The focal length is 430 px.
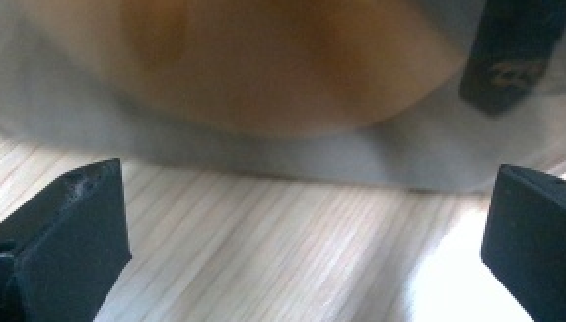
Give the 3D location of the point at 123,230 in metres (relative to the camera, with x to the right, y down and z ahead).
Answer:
(-0.037, 0.016, 0.096)

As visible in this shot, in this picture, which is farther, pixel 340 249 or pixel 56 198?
pixel 340 249

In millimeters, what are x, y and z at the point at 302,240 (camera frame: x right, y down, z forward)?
(6, 24, 130)

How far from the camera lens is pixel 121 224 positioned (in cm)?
9.5

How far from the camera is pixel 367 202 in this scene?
0.136 m

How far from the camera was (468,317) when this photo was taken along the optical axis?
122 millimetres

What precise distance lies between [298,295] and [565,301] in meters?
0.066

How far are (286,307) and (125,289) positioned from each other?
0.153 feet

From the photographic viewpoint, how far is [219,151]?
140 mm

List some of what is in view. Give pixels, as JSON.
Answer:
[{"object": "container", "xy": [46, 81]}]

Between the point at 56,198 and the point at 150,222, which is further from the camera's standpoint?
the point at 150,222

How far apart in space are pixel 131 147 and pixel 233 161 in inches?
1.36

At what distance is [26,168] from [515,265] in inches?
5.52

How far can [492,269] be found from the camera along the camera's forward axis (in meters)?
0.096

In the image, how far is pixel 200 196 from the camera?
134mm

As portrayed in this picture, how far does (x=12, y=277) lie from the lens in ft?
0.197

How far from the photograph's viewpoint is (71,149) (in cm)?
13.9

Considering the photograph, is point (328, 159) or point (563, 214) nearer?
point (563, 214)
